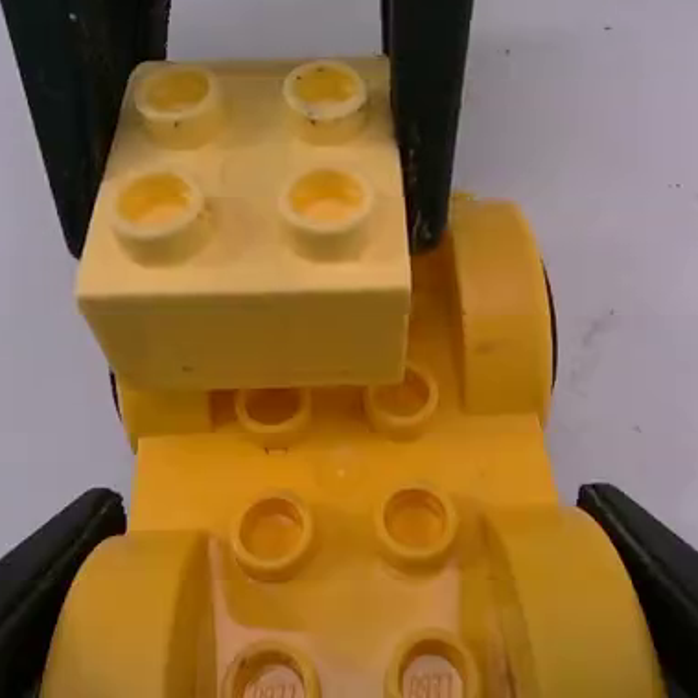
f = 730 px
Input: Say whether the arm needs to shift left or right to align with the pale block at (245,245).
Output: Left
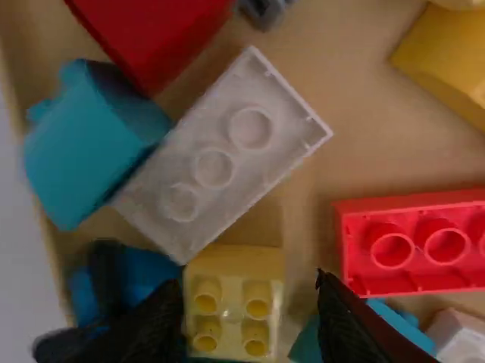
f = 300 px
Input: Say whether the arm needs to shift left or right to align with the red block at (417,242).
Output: Right
